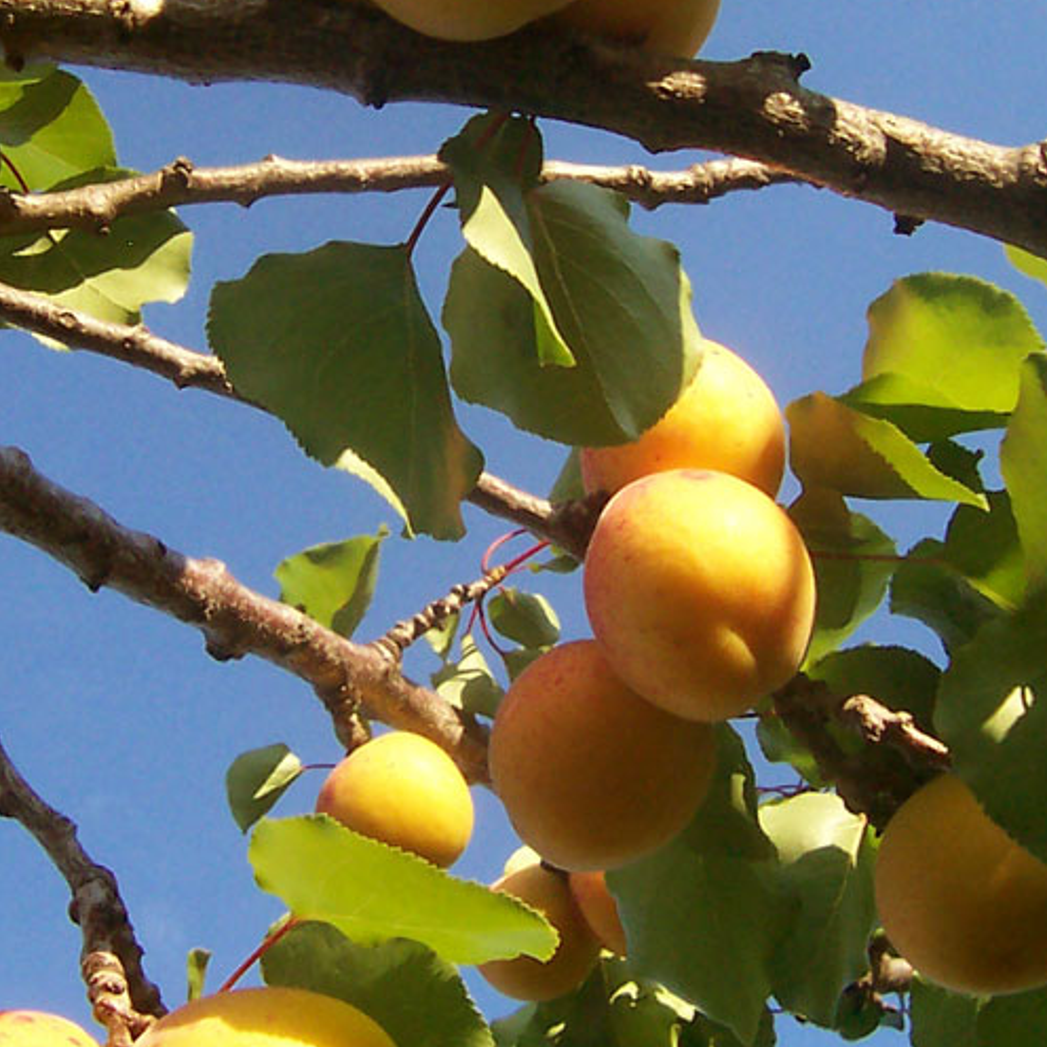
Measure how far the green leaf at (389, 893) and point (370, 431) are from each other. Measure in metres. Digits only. 0.11
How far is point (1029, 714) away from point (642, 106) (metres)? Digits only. 0.13
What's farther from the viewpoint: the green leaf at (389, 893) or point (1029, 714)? point (1029, 714)
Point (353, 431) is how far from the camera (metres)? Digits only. 0.41
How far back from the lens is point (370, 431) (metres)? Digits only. 0.41
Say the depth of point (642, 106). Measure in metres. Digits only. 0.34
